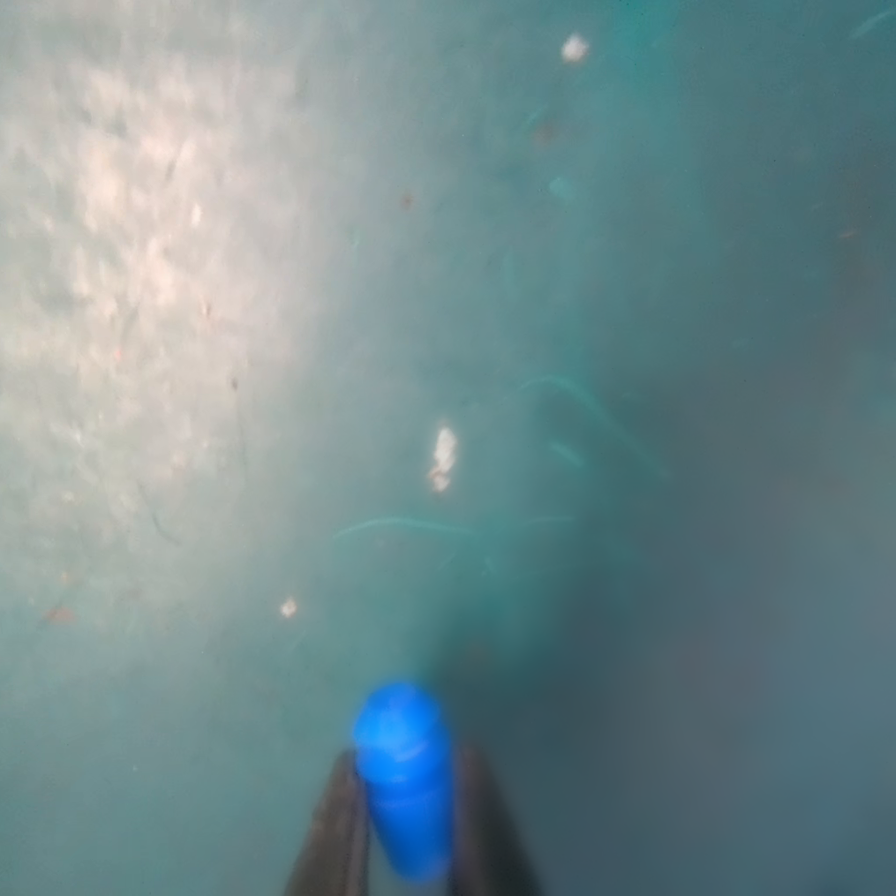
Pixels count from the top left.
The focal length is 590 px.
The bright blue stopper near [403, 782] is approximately 12 millimeters in width.
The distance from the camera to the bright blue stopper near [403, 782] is 82 millimeters.
